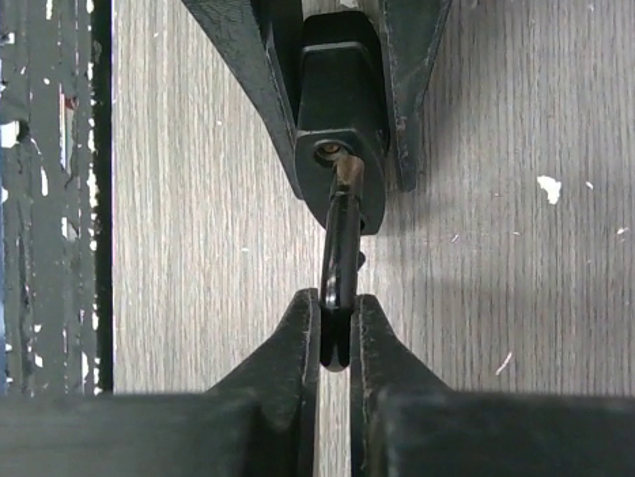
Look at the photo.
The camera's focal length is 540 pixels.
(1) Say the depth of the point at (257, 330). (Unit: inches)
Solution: 8.9 in
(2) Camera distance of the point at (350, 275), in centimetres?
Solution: 13.1 cm
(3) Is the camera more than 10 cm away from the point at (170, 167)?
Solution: Yes
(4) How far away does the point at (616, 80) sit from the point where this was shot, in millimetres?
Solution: 176 mm
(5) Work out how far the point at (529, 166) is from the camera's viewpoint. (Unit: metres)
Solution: 0.186 m
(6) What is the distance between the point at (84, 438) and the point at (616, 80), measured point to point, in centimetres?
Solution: 19.5 cm
